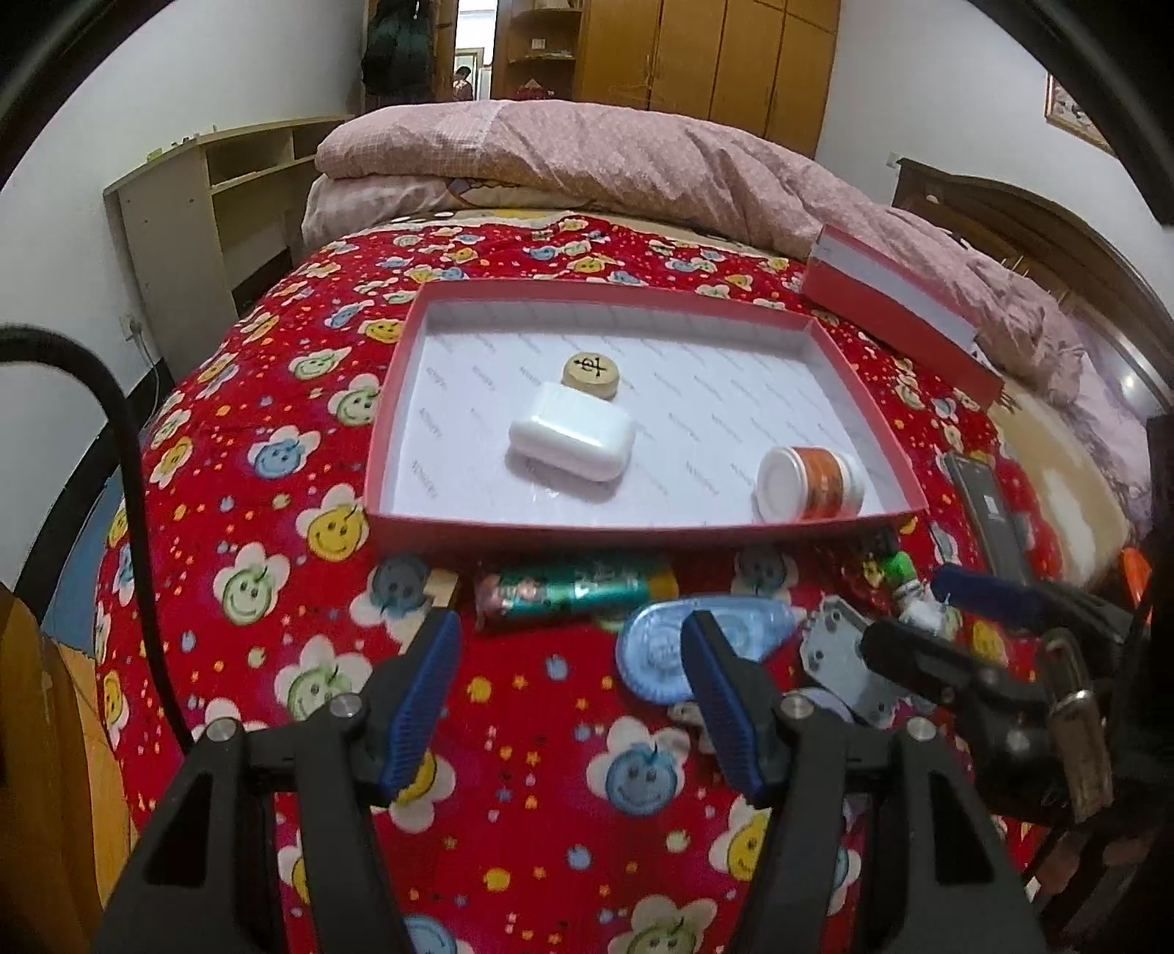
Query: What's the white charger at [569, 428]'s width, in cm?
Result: 5.1
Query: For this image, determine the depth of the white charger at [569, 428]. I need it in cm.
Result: 20.0
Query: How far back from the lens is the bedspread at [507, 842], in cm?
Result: 12.4
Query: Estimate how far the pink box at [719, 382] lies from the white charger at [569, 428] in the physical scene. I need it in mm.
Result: 124
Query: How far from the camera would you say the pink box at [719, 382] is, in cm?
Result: 26.7
